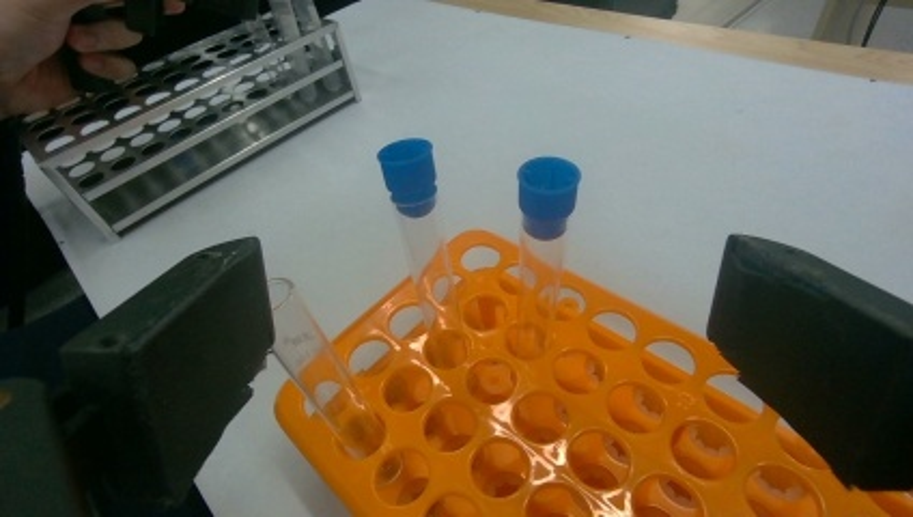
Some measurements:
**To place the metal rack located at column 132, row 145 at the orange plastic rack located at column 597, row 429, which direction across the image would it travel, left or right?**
right

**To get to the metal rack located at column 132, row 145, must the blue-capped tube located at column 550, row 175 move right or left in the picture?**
left

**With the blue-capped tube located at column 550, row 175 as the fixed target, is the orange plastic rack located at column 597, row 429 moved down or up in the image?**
up

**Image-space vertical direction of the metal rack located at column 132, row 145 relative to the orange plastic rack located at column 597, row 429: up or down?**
up

